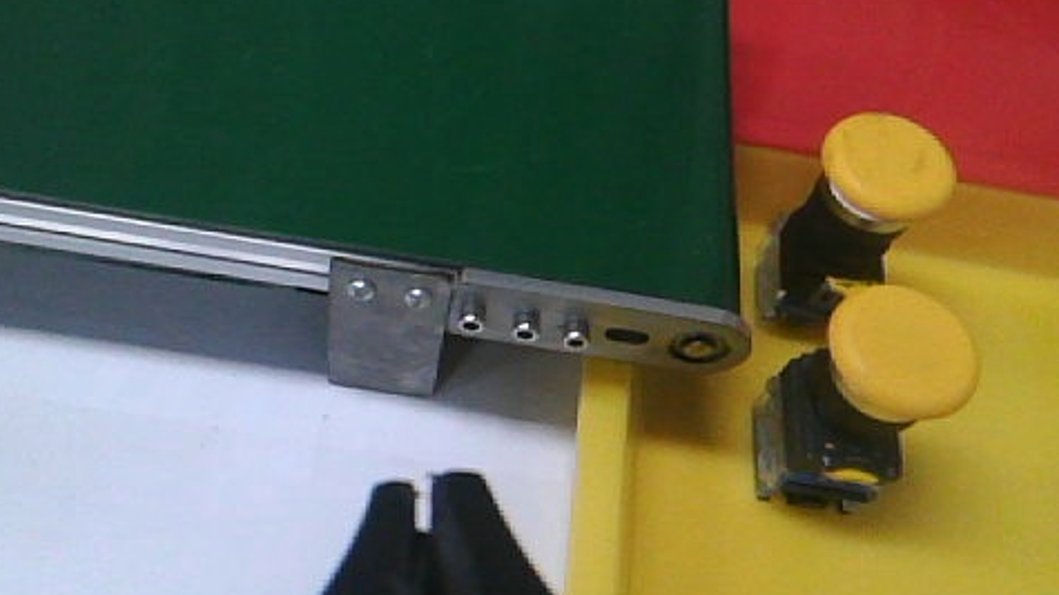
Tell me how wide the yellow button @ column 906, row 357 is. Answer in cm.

About 3.6 centimetres.

